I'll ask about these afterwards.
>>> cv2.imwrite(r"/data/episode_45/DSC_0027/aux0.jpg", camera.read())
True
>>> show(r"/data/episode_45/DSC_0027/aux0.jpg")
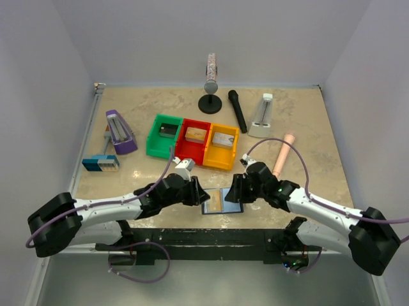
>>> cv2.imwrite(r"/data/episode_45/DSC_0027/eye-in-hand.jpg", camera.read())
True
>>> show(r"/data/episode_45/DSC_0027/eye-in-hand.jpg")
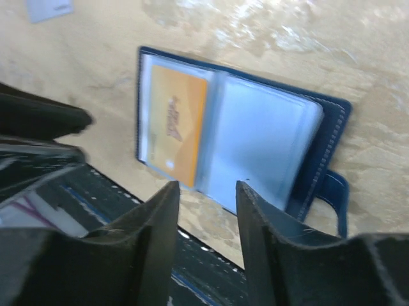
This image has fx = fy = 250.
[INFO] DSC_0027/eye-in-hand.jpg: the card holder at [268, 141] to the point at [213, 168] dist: 5 cm
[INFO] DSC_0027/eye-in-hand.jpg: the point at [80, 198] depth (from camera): 34 cm
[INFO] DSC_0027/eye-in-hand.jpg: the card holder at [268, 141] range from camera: 15 cm
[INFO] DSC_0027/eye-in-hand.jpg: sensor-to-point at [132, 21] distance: 19 cm
